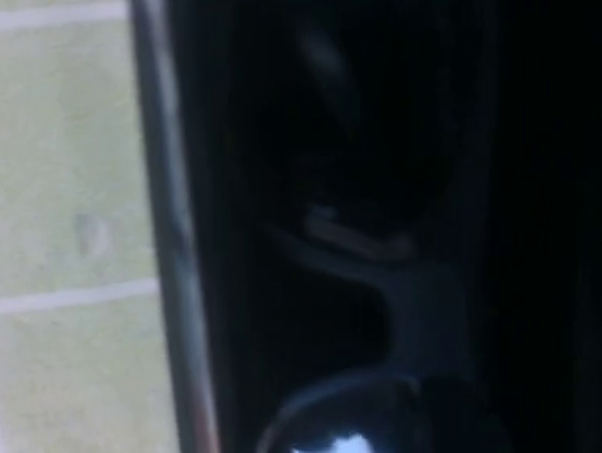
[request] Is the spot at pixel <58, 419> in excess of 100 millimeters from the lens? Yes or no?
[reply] yes
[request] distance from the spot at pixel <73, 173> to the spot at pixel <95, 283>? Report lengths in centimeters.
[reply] 2 centimeters
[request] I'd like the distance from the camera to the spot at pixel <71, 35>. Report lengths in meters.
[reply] 0.16 meters
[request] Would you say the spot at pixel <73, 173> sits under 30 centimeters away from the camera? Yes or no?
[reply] yes
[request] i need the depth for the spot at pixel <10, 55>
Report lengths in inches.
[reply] 6 inches
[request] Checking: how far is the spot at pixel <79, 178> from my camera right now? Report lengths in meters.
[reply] 0.16 meters
